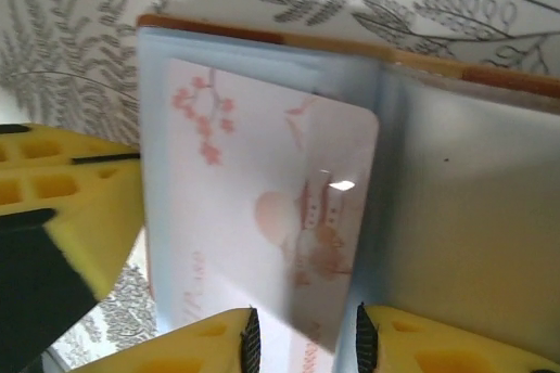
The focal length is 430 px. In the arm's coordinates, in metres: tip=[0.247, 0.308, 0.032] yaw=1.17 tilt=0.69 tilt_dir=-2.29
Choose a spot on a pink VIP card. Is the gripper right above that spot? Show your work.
Pink VIP card: pixel (270, 159)
Going straight down, the gripper lands at: (312, 323)
Error right in the image ≈ -0.009 m
Error up in the image ≈ 0.036 m
Image right, in the arm's axes = (cos(yaw), sin(yaw)) = (cos(1.17), sin(1.17)) = (0.390, 0.921)
Image up, in the arm's axes = (-sin(yaw), cos(yaw)) = (-0.921, 0.390)
Move = error right * image right + error up * image up = -0.009 * (0.390, 0.921) + 0.036 * (-0.921, 0.390) = (-0.037, 0.006) m
New position = tip + move = (0.247, 0.308) + (-0.037, 0.006) = (0.210, 0.314) m
Distance to move = sqrt((-0.037)^2 + 0.006^2) = 0.037 m
Lined up (within 0.02 m)? 0.037 >= 0.02, so no
